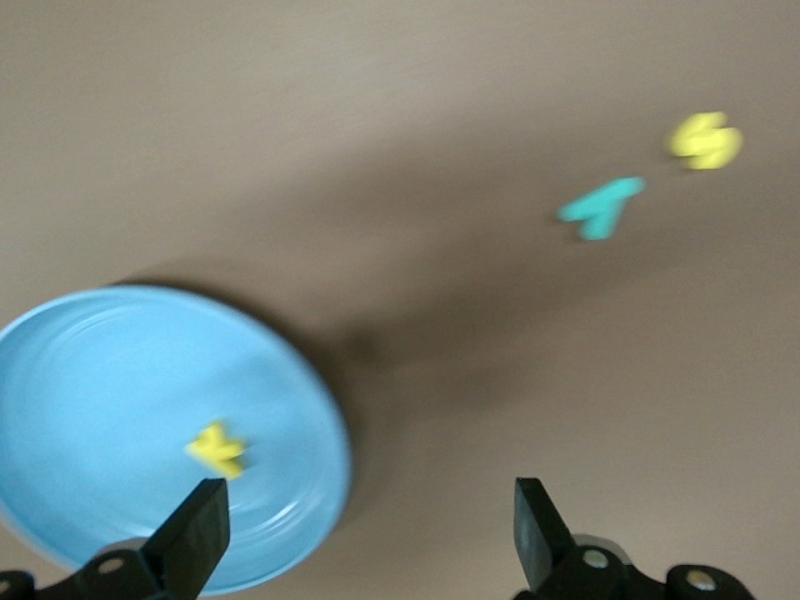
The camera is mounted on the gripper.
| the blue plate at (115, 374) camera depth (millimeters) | 257 |
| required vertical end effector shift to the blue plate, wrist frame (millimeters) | 17 up |
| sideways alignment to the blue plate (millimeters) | 144 to the left |
